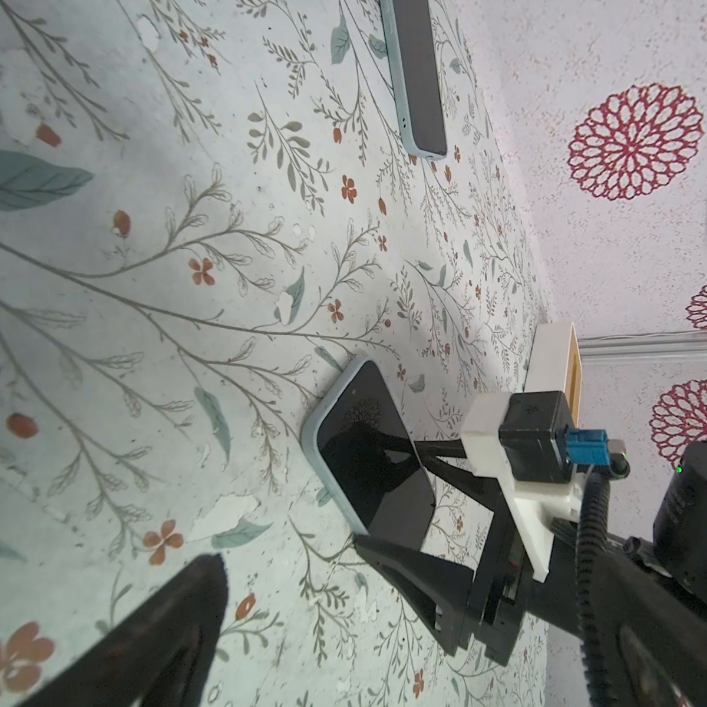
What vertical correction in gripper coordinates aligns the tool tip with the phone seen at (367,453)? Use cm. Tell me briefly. It's 8.1 cm down.
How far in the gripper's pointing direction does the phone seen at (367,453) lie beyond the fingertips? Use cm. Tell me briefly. Estimated 13.8 cm.
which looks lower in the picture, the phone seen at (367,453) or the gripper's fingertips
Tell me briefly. The gripper's fingertips are lower in the picture.
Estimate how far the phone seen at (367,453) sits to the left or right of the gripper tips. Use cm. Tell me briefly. From here, 2.4 cm left.
